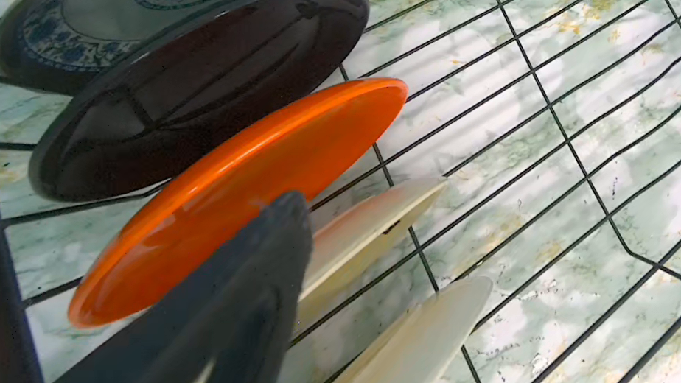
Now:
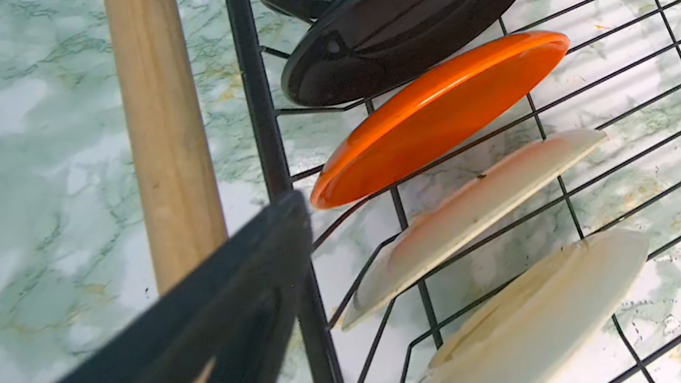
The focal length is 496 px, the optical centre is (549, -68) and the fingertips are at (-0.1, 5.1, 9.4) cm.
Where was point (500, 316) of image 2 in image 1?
out of view
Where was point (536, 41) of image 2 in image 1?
[356, 91]
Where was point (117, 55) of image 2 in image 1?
out of view
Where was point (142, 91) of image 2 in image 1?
out of view
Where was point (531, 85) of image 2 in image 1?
[376, 134]
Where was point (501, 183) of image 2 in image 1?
[310, 256]
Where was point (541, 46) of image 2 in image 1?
[365, 94]
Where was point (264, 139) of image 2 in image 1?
out of view
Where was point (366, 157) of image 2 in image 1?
[150, 254]
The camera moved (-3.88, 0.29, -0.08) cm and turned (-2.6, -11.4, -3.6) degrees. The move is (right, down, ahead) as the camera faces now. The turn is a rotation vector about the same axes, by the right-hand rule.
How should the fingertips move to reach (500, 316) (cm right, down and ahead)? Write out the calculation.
Match in image 1: out of view, so can't triangulate
Depth ≈ 23.1 cm
Right of the camera ≈ -2.3 cm
Down from the camera ≈ 16.8 cm
Offset = (right, down, depth) - fingertips = (-2.3, 16.8, 23.1) - (-0.1, 5.1, 9.4) = (-2.2, 11.7, 13.7) cm
Between the fingers? no
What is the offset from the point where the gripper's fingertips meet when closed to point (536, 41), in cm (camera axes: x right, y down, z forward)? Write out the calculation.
Match in image 1: (356, 91)
Lens distortion: small
With the camera's turn undone = (356, 91) rotated by (2.6, 11.4, 3.6) degrees = (456, 50)
Shift in x = 456 - 536 = -80 px
Pixels from centre = 456 - 549 = -93 px
Depth = (focal length · move right - pixels from centre · move ahead) / shift = (496 · (-3.88) - (-93) · (-0.08)) / (-80) = (-1924.48 - 7.44) / (-80) = -1931.92 / (-80) = 24.1 cm
Right of the camera ≈ -0.6 cm
Down from the camera ≈ 5.0 cm
Offset = (right, down, depth) - fingertips = (-0.6, 5.0, 24.1) - (-0.1, 5.1, 9.4) = (-0.5, -0.1, 14.7) cm
Between the fingers? no
